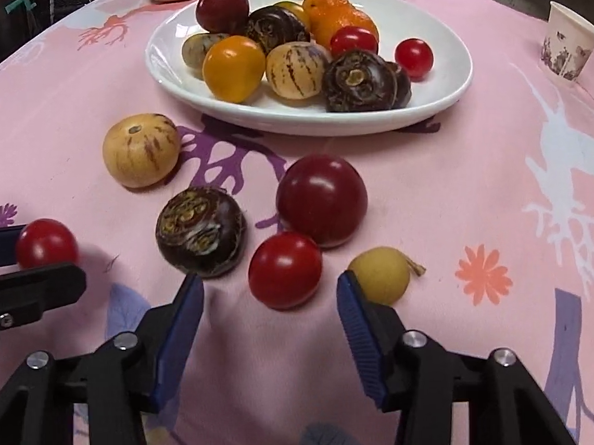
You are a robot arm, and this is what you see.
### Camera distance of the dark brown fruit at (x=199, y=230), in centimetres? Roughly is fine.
13 centimetres

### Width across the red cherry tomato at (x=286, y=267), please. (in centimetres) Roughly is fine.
3 centimetres

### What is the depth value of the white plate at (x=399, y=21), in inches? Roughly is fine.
10 inches

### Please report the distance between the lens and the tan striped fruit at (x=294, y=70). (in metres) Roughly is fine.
0.17 metres

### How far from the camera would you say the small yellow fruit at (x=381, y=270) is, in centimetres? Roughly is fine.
12 centimetres

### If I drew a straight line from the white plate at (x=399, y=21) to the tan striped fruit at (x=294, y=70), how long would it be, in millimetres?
173 millimetres

